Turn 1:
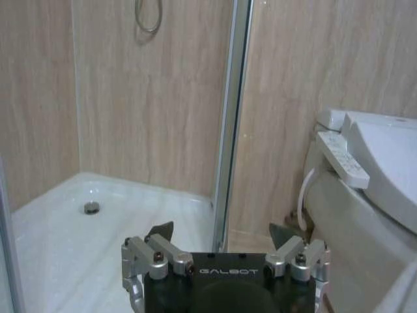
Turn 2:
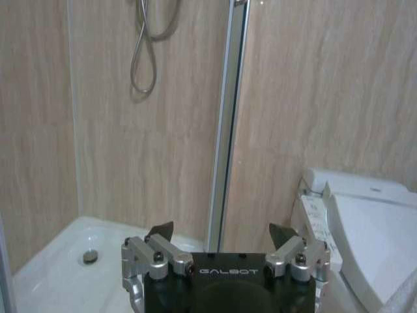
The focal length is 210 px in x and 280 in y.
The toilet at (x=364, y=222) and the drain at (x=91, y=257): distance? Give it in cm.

124.6 cm

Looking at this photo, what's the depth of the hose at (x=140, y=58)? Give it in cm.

107.8 cm

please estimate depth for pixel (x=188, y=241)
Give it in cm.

124.8 cm

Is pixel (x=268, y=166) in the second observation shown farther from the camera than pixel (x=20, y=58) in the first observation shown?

yep

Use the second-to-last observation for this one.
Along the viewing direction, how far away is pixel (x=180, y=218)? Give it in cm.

108.7 cm

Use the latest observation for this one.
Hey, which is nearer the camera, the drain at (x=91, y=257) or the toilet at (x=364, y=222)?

the toilet

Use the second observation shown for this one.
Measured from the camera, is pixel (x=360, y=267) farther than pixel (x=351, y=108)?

nope

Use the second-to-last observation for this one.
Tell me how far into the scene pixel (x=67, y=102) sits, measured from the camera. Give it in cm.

108.6 cm

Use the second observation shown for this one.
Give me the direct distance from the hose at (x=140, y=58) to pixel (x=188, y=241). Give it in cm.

79.7 cm

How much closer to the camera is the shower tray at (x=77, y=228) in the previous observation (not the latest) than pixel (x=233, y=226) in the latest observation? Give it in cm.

30.0 cm

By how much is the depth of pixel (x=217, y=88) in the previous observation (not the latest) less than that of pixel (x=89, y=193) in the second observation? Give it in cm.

18.2 cm

